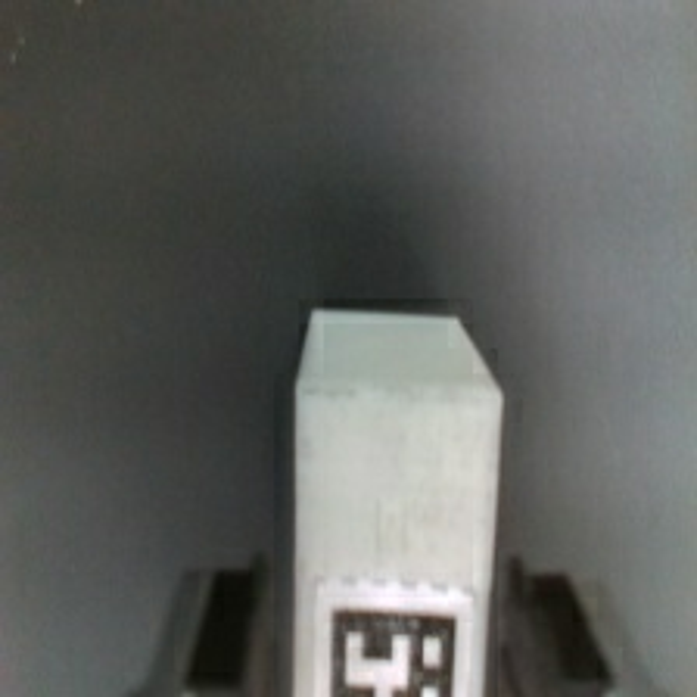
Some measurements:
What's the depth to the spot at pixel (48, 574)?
about 11 centimeters
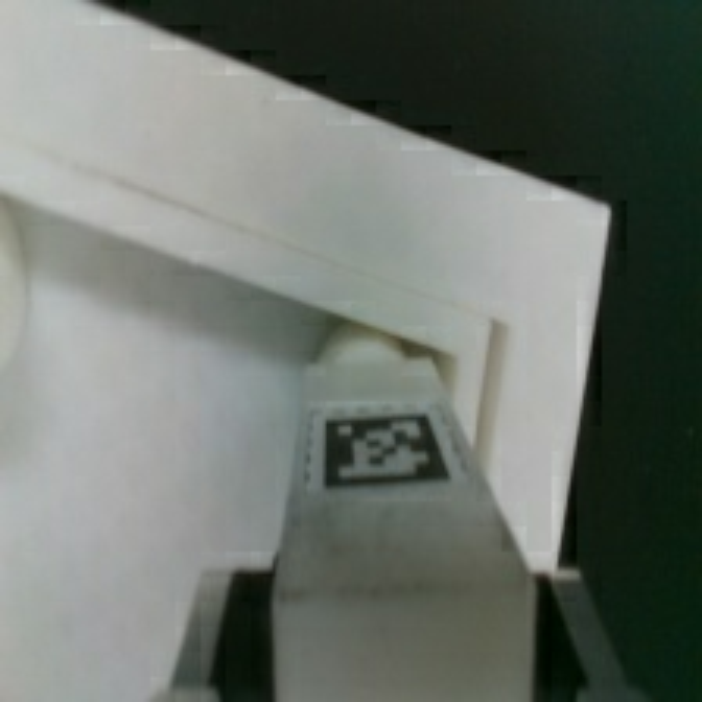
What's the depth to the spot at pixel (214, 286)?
about 15 centimeters
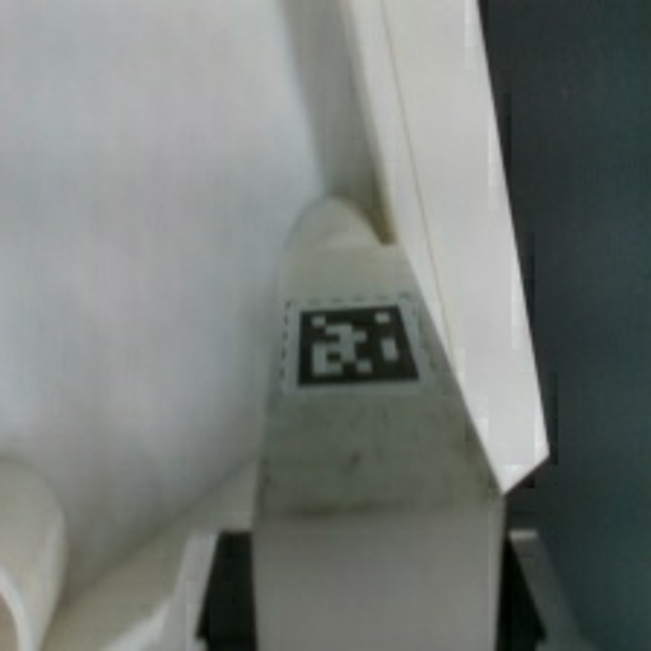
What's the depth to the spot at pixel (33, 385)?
about 15 centimeters
